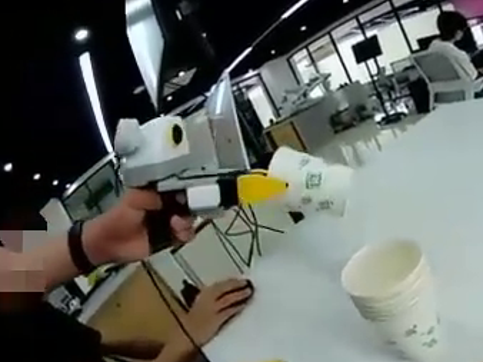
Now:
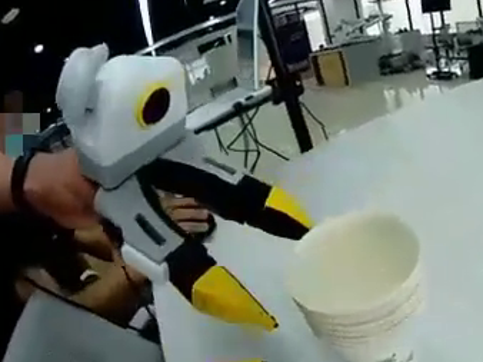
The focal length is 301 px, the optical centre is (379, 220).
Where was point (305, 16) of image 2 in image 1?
[249, 94]
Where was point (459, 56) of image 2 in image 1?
[402, 95]
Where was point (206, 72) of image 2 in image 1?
hidden
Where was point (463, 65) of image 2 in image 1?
[408, 102]
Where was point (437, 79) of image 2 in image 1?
[388, 123]
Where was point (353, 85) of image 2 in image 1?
[311, 150]
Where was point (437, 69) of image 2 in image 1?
[385, 113]
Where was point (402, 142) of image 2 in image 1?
[379, 187]
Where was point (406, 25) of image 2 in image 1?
[345, 79]
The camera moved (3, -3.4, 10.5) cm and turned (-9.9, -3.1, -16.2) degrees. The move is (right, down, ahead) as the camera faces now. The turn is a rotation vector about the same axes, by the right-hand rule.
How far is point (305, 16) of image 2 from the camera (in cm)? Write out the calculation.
Match in image 1: (249, 94)
Lens distortion: too large to triangulate
Estimated depth: about 513.6 cm
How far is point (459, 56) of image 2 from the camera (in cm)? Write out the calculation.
Match in image 1: (402, 95)
Lens distortion: too large to triangulate
Estimated depth: about 400.4 cm
